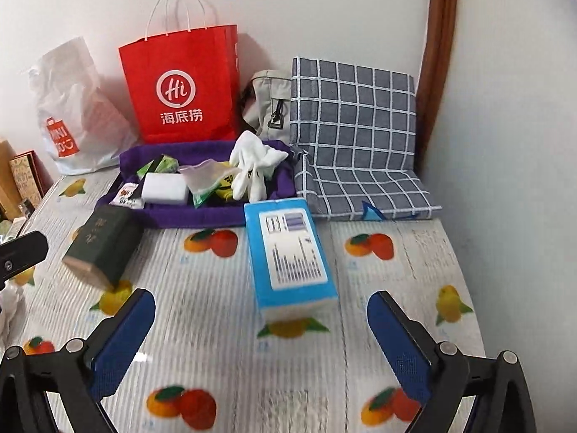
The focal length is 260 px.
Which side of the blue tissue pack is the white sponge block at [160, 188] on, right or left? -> left
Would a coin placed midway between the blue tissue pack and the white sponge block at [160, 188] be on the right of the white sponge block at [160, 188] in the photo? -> yes
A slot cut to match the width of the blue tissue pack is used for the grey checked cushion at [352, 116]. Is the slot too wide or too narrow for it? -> too narrow
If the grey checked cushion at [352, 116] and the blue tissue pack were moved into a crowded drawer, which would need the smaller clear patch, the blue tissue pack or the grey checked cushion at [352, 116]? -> the blue tissue pack
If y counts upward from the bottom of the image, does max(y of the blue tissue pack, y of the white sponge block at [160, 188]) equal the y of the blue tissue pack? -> no
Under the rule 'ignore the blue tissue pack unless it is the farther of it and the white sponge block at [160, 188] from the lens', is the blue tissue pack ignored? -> yes
